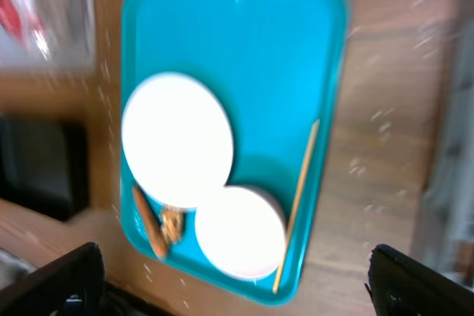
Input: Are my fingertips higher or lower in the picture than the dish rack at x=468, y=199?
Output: lower
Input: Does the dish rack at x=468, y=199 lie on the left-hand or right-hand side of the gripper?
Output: right
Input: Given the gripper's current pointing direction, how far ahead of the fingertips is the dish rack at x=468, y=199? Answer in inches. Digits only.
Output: 4.1
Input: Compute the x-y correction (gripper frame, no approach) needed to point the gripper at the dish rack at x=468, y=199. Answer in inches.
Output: 6.5 to the right, 1.8 down
